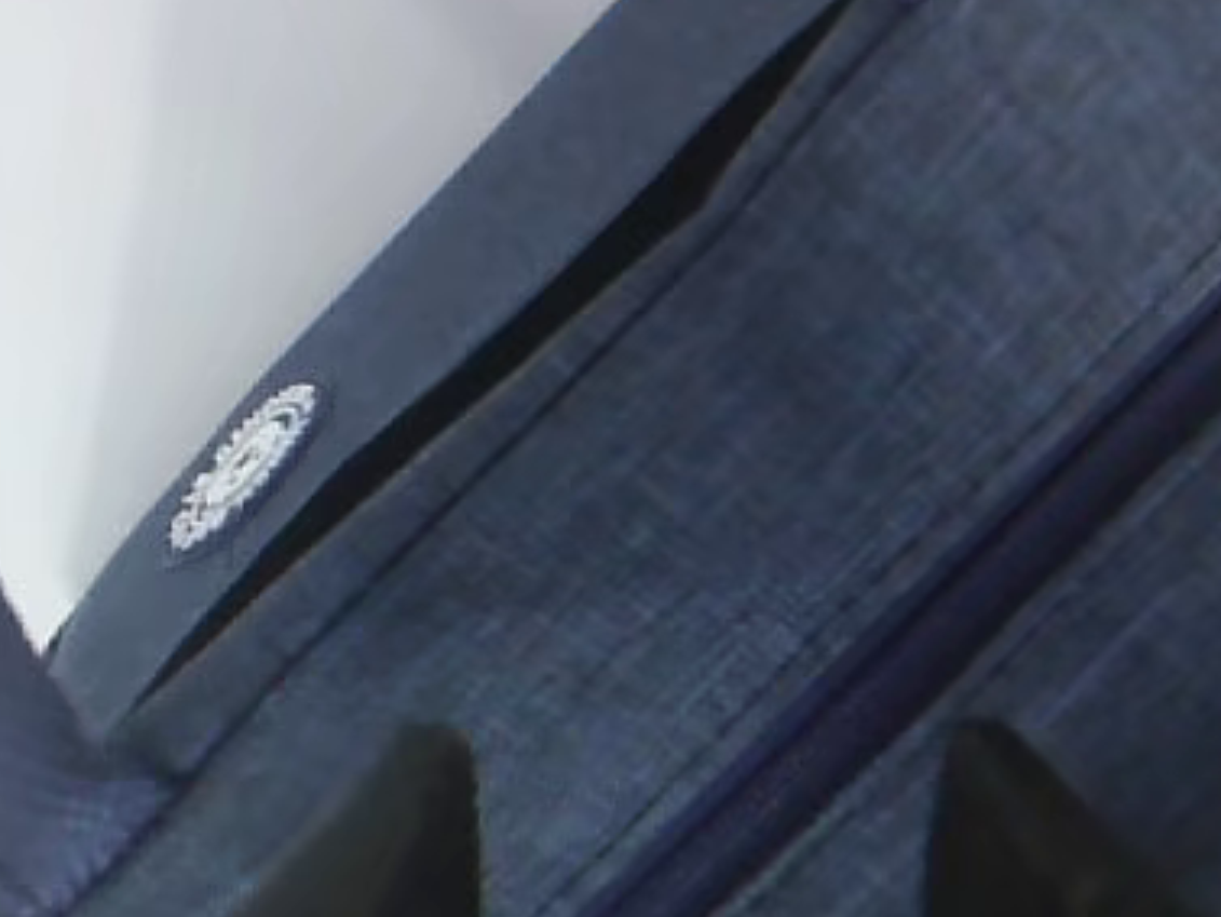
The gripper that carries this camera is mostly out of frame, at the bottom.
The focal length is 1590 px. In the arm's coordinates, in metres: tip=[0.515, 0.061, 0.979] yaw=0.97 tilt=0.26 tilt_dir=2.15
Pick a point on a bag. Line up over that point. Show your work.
Bag: pixel (1067, 290)
Spot straight below the gripper: (656, 698)
Error right in the picture ≈ 0.040 m
Error up in the picture ≈ 0.042 m
Picture right, in the arm's axes = (cos(yaw), sin(yaw)) = (cos(0.97), sin(0.97)) = (0.565, 0.825)
Picture up, in the arm's axes = (-sin(yaw), cos(yaw)) = (-0.825, 0.565)
Move = error right · picture right + error up · picture up = 0.040 · (0.565, 0.825) + 0.042 · (-0.825, 0.565) = (-0.012, 0.057) m
Goal = tip + move = (0.515, 0.061) + (-0.012, 0.057) = (0.503, 0.118) m
Length of the move = √((-0.012)² + 0.057²) = 0.058 m
Lined up to begin with (within 0.02 m)? 0.058 ≥ 0.02, so no
